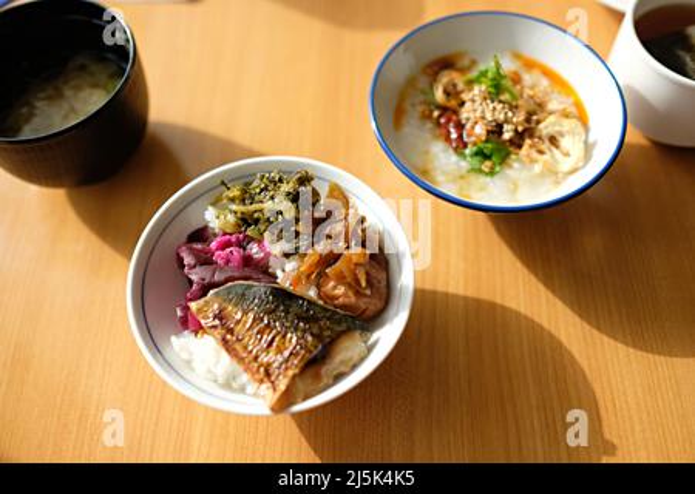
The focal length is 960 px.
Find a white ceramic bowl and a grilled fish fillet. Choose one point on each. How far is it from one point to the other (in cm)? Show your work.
White ceramic bowl: pixel (170, 283), depth ≈ 43.2 cm
Grilled fish fillet: pixel (271, 331), depth ≈ 39.8 cm
Difference in the image plane ≈ 5.2 cm
Depth difference = 43.2 − 39.8 = 3.4 cm
Straight-line distance = √(difference in the image plane² + depth difference²) = √(5.2² + 3.4²) = 6.2 cm
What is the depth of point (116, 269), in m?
0.476
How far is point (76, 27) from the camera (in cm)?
49.3
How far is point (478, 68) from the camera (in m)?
0.530
